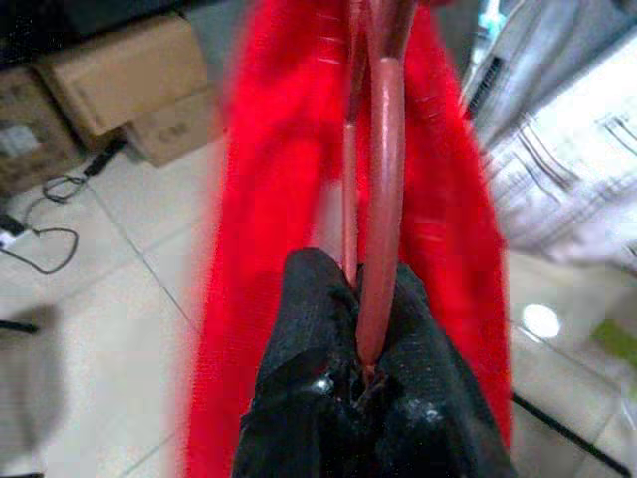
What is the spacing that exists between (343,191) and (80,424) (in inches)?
37.55

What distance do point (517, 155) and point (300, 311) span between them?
0.298 metres

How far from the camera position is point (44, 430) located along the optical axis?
2.740ft

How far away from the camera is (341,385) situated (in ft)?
0.190

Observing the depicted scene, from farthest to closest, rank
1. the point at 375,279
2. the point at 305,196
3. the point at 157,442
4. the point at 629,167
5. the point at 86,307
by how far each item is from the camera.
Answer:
the point at 86,307 > the point at 157,442 > the point at 629,167 > the point at 305,196 > the point at 375,279

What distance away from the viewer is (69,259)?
119.4 cm

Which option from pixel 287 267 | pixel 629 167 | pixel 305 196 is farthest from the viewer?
pixel 629 167

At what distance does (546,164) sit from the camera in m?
0.291

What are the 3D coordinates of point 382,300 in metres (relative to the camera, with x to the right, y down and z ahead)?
(0.010, 0.010, 0.061)

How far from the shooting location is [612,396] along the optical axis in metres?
0.781

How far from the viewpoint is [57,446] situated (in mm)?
810

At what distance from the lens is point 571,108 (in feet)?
0.888

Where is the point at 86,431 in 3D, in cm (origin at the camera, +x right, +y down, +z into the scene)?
(-47.6, 40.7, 82.3)

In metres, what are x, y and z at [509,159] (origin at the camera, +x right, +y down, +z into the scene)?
(0.152, -0.059, 0.317)

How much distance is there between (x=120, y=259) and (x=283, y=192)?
1174mm

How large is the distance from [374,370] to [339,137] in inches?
3.87

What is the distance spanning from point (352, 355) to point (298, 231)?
0.079 m

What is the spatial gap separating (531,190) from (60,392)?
3.309ft

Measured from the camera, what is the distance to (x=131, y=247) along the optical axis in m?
1.195

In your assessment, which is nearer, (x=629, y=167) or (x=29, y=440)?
(x=629, y=167)

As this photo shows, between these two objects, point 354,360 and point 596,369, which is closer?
point 354,360

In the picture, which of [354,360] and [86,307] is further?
[86,307]

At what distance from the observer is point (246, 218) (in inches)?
5.09
